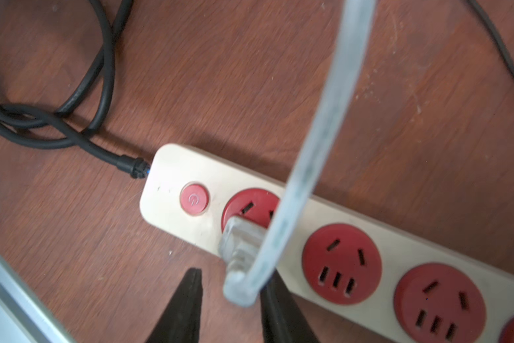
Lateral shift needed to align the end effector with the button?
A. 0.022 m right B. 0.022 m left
B. 0.022 m left
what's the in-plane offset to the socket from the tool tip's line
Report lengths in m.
0.008 m right / 0.014 m up
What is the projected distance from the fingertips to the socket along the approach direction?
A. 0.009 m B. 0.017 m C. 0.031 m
C. 0.031 m
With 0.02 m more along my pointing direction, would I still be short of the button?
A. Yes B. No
A. Yes
